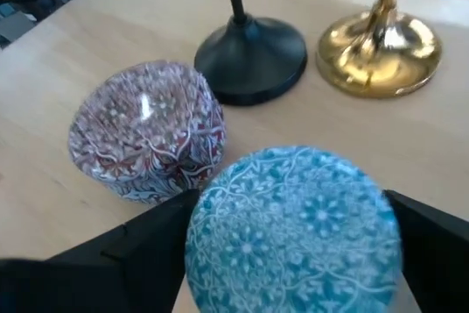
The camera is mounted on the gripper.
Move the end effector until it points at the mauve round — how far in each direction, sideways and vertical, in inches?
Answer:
2.2 to the left / 1.0 up
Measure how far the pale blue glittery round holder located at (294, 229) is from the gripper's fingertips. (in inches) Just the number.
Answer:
1.3
